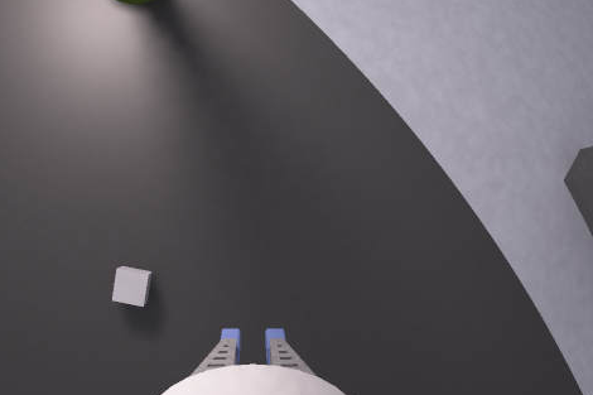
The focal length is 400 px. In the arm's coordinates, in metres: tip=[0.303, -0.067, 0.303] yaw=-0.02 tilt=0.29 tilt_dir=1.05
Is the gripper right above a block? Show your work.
Block: pixel (131, 285)
Where the gripper would land: (219, 279)
Offset right in the picture: about -0.089 m
Offset up in the picture: about -0.003 m
Picture right, in the arm's axes = (cos(yaw), sin(yaw)) = (cos(-0.02), sin(-0.02)) = (1.000, -0.020)
Picture up, in the arm's axes = (-sin(yaw), cos(yaw)) = (0.020, 1.000)
Move = offset right * picture right + offset up * picture up = -0.089 * (1.000, -0.020) + (-0.003) * (0.020, 1.000) = (-0.089, -0.001) m
Goal = tip + move = (0.303, -0.067) + (-0.089, -0.001) = (0.214, -0.068) m
Distance to move = sqrt((-0.089)^2 + (-0.001)^2) = 0.089 m
Lined up (within 0.02 m)? 0.089 >= 0.02, so no
